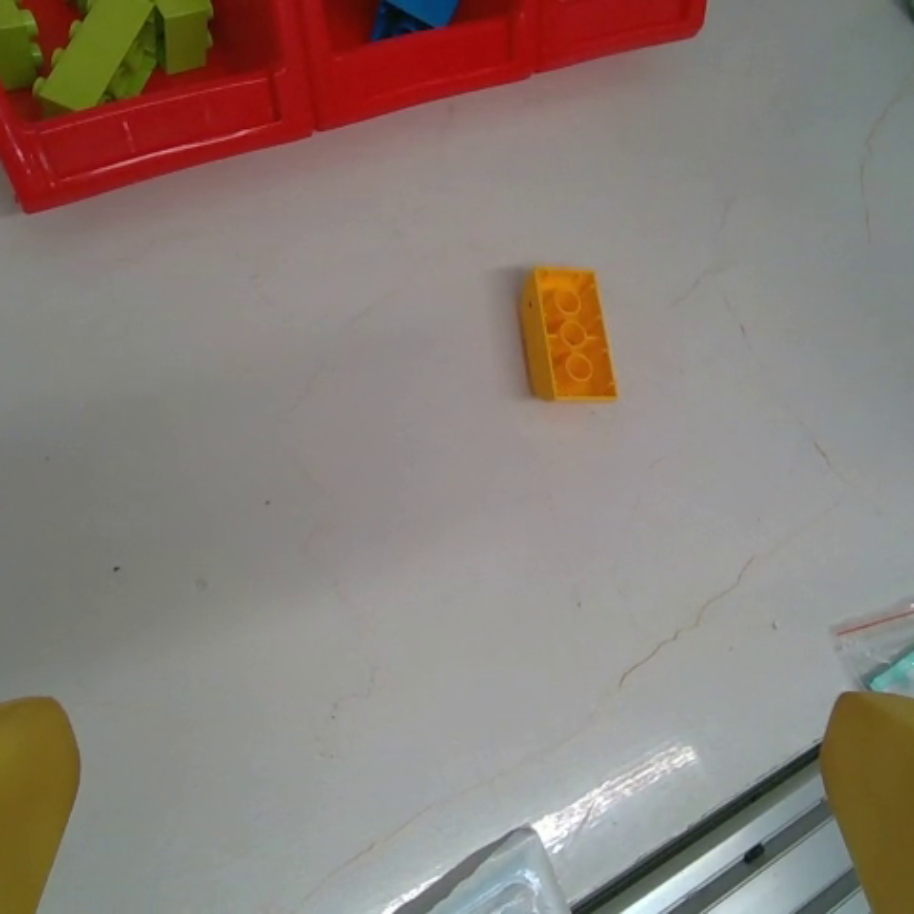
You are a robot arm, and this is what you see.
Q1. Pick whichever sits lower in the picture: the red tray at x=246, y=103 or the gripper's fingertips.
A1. The gripper's fingertips

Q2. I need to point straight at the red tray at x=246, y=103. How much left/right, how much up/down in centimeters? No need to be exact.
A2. 8 cm left and 7 cm up

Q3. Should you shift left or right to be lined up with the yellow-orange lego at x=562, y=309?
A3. Right

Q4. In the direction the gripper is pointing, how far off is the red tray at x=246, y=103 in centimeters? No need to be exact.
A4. Approx. 25 cm

